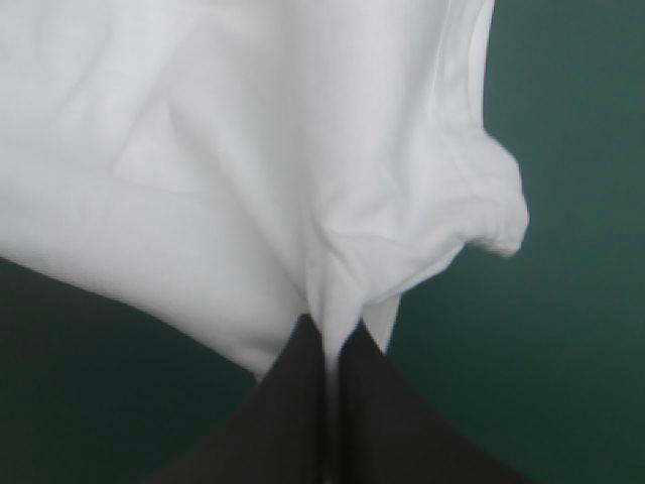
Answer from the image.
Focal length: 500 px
[INFO] pixel <606, 66> camera range (cm): 22.2
[INFO] pixel <73, 313> camera range (cm): 26.7
[INFO] pixel <150, 439> camera range (cm): 27.2
[INFO] pixel <324, 347> camera range (cm): 10.2
[INFO] pixel <439, 367> camera range (cm): 24.8
